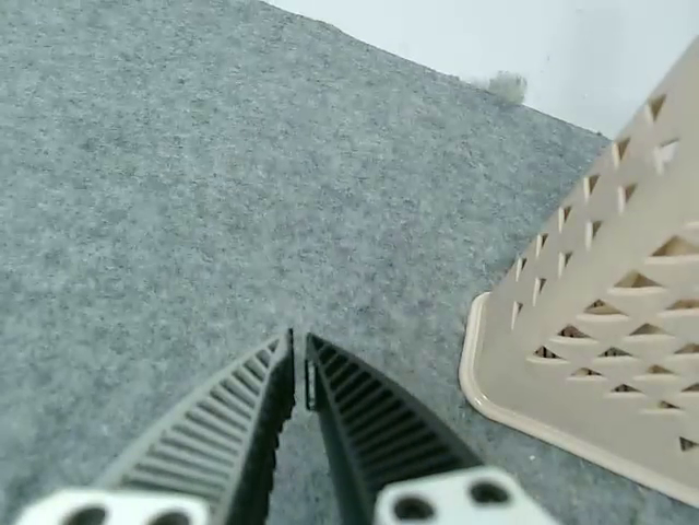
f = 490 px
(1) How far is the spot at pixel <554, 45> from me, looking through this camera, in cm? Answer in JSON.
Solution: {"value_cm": 35.7}
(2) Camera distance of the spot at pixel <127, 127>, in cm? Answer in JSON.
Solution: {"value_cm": 27.6}
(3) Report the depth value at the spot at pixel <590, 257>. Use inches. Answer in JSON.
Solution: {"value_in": 6.4}
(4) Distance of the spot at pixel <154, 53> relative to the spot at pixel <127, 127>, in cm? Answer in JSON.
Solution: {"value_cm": 7.4}
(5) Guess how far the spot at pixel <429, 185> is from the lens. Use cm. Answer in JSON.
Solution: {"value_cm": 31.0}
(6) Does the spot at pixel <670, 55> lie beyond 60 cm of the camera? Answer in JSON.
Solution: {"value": false}
